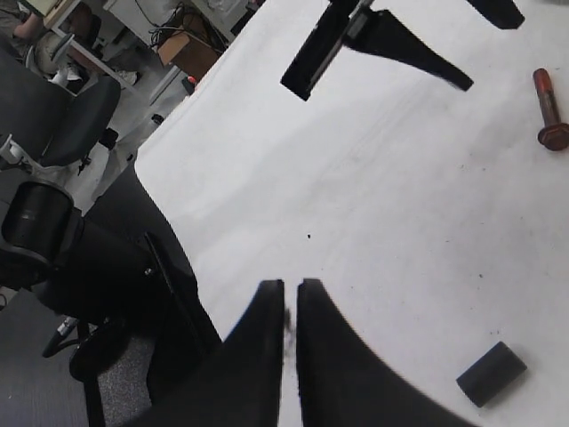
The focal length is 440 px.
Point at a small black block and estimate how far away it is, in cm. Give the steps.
Pixel: (492, 374)
Edge pixels: (467, 395), (515, 354)
Apparent size = sqrt((515 - 467)^2 + (395 - 354)^2) = 63 px
Actual size ≈ 3.4 cm
Depth = focal length * actual size / apparent size = 440 * 3.4 / 63 = 23.7 cm
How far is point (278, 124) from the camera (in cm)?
50.1
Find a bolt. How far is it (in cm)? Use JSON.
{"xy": [548, 109], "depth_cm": 29.4}
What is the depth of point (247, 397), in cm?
6.7
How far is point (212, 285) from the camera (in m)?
0.430
